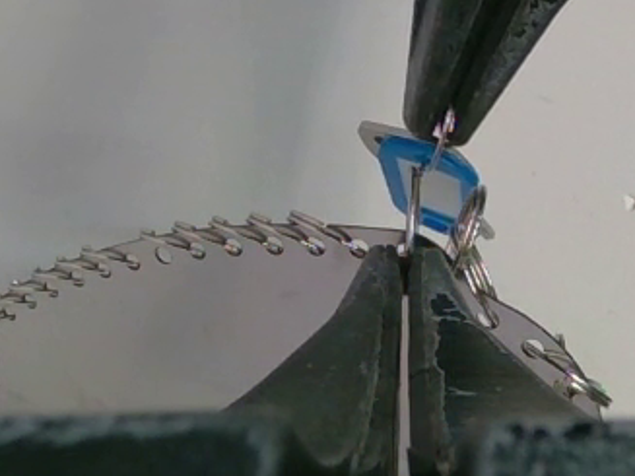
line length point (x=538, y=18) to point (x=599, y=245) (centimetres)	14.5
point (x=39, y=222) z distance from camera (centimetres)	29.4
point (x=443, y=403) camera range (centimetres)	8.2
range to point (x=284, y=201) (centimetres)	28.1
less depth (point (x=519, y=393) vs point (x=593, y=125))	point (x=519, y=393)
